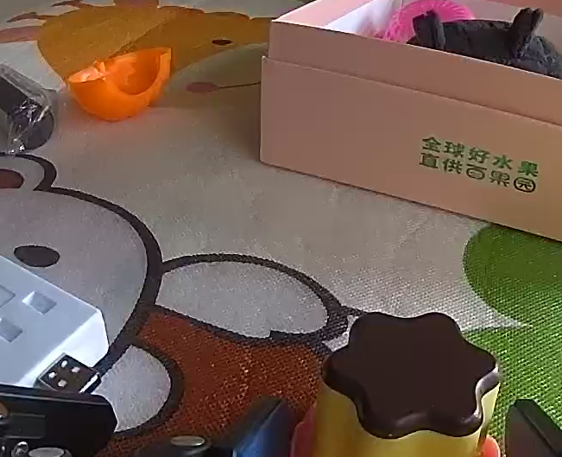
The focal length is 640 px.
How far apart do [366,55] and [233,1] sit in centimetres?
35.2

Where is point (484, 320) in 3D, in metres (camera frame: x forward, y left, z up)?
(0.214, -0.070, -0.032)

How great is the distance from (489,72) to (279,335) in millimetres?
126

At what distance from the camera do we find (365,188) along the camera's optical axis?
28.1 centimetres

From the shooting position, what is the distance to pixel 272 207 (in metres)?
0.271

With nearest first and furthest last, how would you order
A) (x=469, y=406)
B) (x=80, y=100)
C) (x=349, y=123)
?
(x=469, y=406), (x=349, y=123), (x=80, y=100)

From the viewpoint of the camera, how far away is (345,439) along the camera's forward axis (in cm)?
11.9

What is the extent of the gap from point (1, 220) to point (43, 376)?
0.118 m

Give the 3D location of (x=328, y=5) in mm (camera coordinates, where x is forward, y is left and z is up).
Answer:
(309, -21, 112)

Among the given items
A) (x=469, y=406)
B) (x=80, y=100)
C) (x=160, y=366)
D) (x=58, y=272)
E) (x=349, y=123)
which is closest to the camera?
(x=469, y=406)

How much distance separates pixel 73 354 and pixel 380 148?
0.151m

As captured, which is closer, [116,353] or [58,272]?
[116,353]

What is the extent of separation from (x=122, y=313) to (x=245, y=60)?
25.5 centimetres

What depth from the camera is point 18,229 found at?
25.9cm

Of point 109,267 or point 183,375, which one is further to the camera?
point 109,267

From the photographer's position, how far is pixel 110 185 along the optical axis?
28.7 centimetres

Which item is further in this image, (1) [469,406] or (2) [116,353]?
(2) [116,353]

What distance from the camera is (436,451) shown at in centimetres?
11.3

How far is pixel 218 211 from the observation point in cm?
26.9

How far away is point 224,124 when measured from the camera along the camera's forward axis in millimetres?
338

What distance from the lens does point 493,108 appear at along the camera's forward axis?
0.237 m

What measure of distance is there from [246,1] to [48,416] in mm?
486

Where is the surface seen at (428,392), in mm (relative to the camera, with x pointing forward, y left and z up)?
(116, -27, -31)
